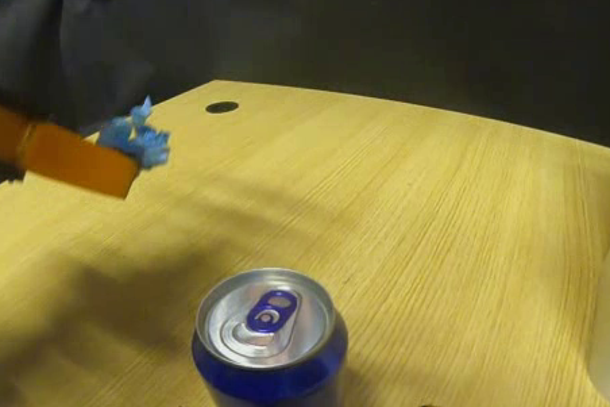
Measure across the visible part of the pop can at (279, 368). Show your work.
True size ≈ 5.3 cm
Edges: (196, 368), (342, 368)
Size in the image = 342 − 196 = 146 px
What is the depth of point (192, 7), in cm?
60.8
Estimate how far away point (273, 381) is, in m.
0.141
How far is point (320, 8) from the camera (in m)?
0.521
